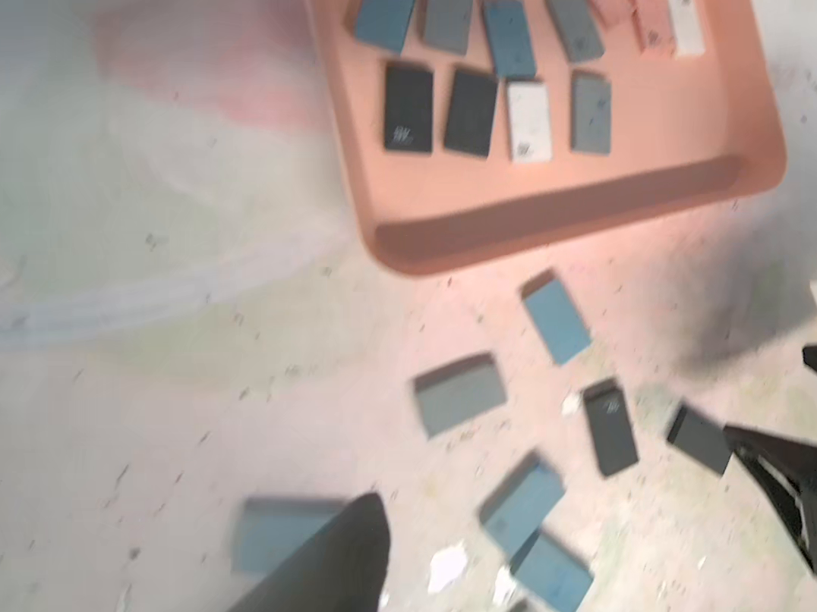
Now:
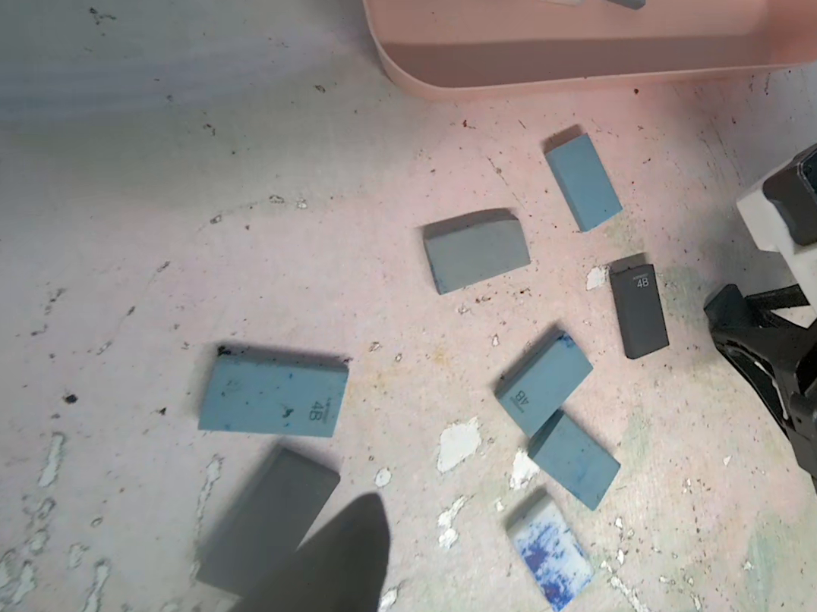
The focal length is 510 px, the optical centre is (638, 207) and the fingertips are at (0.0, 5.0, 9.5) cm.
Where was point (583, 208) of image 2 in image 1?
[557, 343]
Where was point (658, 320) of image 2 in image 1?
[629, 438]
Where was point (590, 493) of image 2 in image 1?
[566, 604]
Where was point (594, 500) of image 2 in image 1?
[571, 609]
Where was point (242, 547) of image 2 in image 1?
out of view
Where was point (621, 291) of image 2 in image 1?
[594, 414]
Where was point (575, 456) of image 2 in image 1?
[552, 571]
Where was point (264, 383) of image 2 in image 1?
[283, 527]
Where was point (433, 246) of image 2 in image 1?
[423, 395]
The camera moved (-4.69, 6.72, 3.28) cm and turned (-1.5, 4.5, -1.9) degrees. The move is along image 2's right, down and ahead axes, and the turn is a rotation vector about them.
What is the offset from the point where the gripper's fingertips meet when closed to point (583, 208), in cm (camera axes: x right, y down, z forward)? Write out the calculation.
Same point in image 1: (557, 343)
Lens distortion: small, but non-square pixels can throw off triangulation
Depth ~ 27.1 cm
Right of the camera = (x - centre x) * depth / focal length = (583 - 638) * 27.1 / 510 = -2.9 cm
Down from the camera = (y - centre y) * depth / focal length = (208 - 207) * 27.1 / 510 = 0.1 cm
Offset = (right, down, depth) - fingertips = (-2.9, 0.1, 27.1) - (0.0, 5.0, 9.5) = (-2.9, -4.9, 17.6) cm
Between the fingers? no
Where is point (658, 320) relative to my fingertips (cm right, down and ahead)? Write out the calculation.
Same point in image 1: (629, 438)
Lens distortion: small, but non-square pixels can throw off triangulation
Depth ~ 28.8 cm
Right of the camera ~ 1.2 cm
Down from the camera ~ 5.9 cm
Offset = (right, down, depth) - fingertips = (1.2, 5.9, 28.8) - (0.0, 5.0, 9.5) = (1.2, 0.9, 19.3) cm
Between the fingers? no
